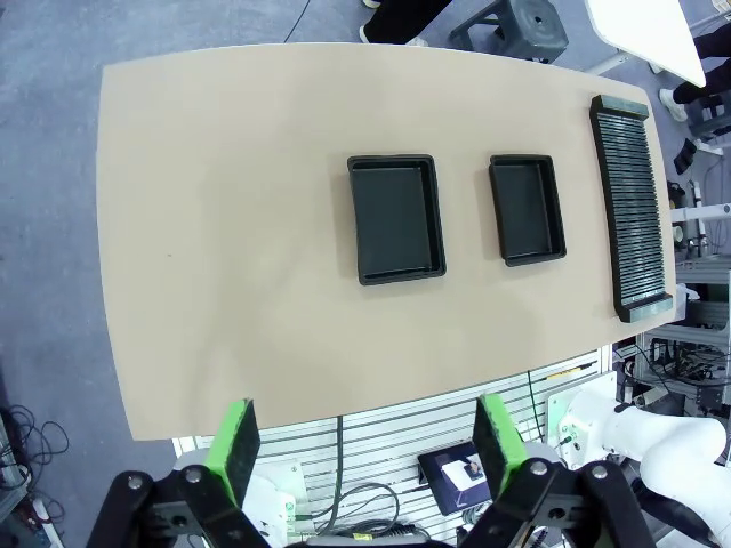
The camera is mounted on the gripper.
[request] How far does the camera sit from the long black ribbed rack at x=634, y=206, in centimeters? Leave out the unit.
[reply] 75.4
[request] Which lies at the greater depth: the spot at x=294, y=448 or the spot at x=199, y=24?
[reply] spot at x=199, y=24
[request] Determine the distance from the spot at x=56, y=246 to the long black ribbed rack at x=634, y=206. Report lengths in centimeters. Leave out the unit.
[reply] 179.7
